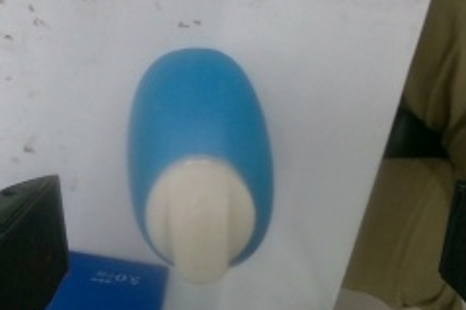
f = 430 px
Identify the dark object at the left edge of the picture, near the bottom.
a gripper finger
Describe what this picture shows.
A light blue bottle with an off-white cap lies on a scuffed white surface beside a darker blue flat item, with black gripper fingers at the edges and tan fabric to the right.
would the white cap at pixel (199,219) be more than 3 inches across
Nope
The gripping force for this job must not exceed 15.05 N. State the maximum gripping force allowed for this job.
The maximum gripping force is 15.05 N.
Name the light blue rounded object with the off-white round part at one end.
a bottle with a cap
